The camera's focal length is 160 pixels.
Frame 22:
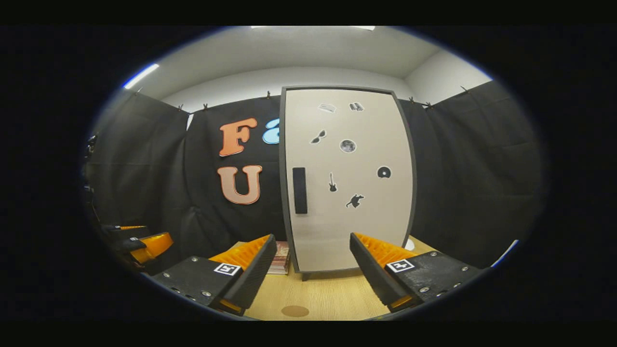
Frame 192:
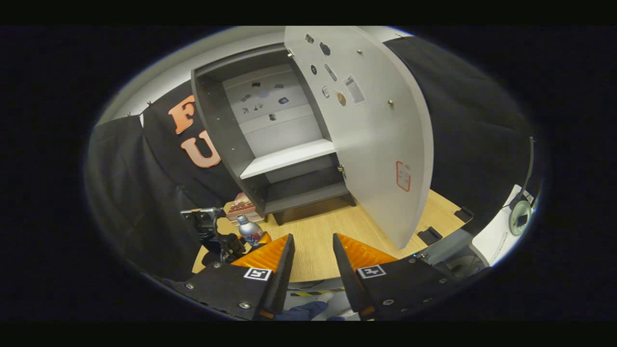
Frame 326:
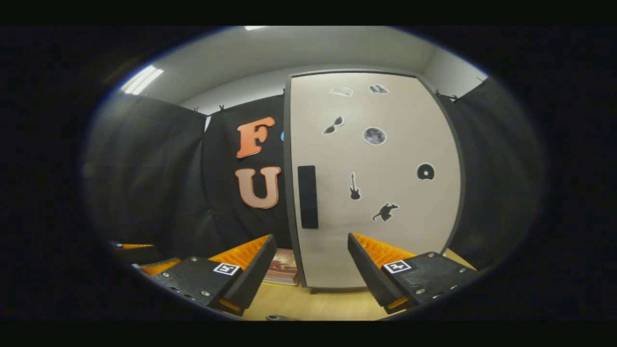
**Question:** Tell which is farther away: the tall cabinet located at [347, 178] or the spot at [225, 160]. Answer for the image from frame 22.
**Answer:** The spot at [225, 160] sits farther back.

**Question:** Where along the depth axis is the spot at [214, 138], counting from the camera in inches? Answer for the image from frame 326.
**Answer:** Looks like 32.5 inches.

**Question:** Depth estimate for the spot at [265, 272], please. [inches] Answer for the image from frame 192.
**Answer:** I'd say 2.7 inches.

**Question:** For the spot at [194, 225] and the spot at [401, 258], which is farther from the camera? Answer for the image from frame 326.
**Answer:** The spot at [194, 225] is the farther one.

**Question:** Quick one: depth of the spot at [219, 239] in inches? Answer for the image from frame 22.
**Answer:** Around 33.7 inches.

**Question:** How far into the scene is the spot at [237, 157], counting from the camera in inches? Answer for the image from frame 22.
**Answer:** Roughly 35.2 inches.

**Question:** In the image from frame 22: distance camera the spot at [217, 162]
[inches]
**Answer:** I'd estimate 34.4 inches.

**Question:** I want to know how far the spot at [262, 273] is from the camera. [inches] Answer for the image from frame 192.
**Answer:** Roughly 2.6 inches from the viewpoint.

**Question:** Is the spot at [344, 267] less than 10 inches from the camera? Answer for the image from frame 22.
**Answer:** no

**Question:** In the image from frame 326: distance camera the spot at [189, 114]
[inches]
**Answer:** I'd estimate 30.0 inches.

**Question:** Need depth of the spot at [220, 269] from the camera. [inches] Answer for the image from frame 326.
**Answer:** Somewhere near 2.4 inches.

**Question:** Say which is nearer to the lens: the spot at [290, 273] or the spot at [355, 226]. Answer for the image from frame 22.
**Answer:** The spot at [355, 226] is in front.

